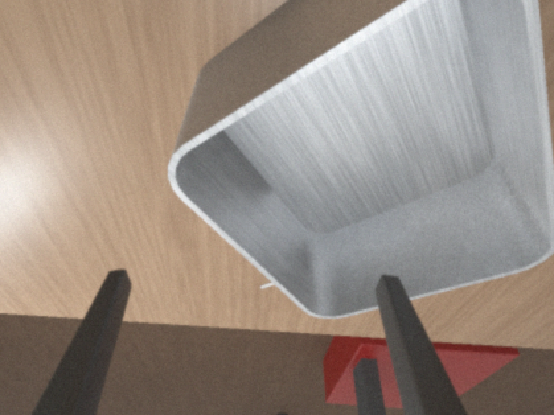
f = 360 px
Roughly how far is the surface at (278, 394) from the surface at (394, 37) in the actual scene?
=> Around 258.1 cm
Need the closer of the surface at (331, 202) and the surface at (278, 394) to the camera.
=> The surface at (331, 202)
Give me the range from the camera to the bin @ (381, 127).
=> Around 20.1 cm
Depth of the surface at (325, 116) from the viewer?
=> Around 19.6 cm
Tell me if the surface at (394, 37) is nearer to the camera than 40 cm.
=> Yes
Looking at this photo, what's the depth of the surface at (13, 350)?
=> Around 195.9 cm
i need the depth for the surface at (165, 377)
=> Around 219.2 cm
